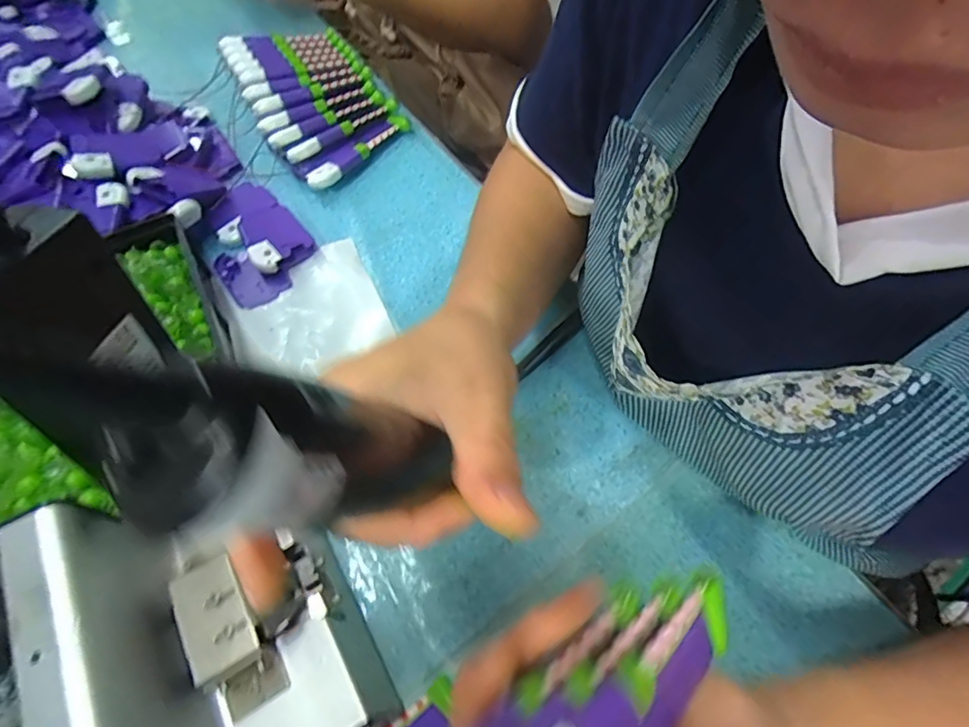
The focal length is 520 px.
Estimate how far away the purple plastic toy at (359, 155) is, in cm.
48.8
